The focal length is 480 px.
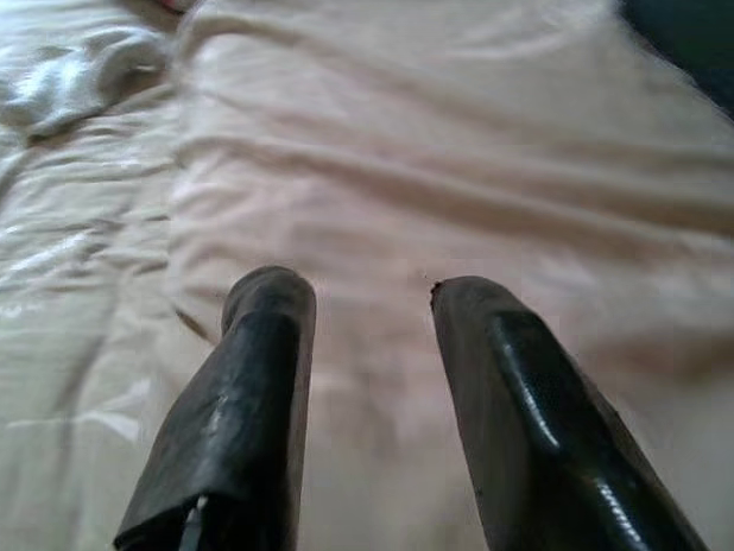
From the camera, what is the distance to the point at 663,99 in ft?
0.90

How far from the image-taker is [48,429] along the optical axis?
32.3cm

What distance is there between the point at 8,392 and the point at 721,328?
435 mm

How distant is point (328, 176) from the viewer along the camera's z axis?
277 millimetres

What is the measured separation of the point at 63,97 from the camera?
1.738 feet

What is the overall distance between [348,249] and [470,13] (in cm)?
24.0

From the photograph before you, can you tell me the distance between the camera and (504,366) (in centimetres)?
6.6

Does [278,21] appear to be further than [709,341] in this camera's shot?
Yes

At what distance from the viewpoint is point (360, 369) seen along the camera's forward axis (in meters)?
0.20

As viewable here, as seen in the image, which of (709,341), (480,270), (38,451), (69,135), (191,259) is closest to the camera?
(709,341)

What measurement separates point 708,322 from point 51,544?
1.197 ft

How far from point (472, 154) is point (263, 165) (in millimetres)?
129

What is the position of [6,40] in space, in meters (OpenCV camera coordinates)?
(-0.485, -0.316, 0.632)

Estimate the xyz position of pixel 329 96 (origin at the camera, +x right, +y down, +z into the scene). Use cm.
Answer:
(-2.6, -12.3, 32.5)

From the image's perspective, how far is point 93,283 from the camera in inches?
15.79

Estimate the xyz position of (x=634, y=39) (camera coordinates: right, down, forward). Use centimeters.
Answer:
(17.5, -15.4, 30.5)

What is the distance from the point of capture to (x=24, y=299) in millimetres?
395

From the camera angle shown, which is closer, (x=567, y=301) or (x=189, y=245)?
(x=567, y=301)

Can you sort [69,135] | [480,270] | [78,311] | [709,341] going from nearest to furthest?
[709,341] < [480,270] < [78,311] < [69,135]

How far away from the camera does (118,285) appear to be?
15.63 inches

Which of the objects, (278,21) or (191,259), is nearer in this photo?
(191,259)

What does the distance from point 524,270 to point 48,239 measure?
0.43 meters

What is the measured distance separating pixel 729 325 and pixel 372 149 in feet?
0.65
